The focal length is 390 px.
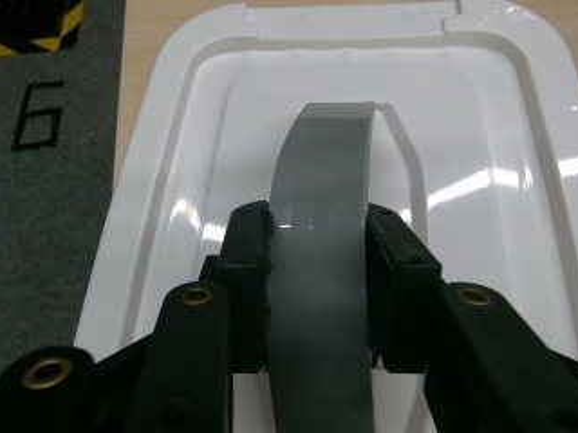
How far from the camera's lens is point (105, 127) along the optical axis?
0.95m

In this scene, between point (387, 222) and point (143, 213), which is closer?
point (387, 222)

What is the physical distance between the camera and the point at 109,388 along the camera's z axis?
0.06 metres

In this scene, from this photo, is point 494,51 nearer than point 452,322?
No

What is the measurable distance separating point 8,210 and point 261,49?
2.986 feet

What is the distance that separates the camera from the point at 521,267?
160 millimetres

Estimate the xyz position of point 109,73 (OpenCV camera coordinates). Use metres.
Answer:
(-0.478, -0.382, 1.024)

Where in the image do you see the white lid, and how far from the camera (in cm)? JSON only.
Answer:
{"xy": [528, 181], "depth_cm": 17.6}

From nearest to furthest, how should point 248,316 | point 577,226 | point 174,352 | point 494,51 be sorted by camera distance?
point 174,352
point 248,316
point 577,226
point 494,51

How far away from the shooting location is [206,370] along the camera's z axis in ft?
0.18

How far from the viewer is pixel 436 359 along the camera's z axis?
0.240 ft

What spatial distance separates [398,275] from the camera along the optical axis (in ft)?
0.25

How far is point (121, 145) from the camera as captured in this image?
0.20 metres

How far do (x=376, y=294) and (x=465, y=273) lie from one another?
91 millimetres

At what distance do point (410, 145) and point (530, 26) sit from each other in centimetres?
9.3

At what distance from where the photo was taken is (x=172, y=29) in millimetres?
237

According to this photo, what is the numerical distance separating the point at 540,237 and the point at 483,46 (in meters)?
0.11

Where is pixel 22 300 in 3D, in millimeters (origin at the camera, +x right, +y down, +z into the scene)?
(-552, 174, 791)
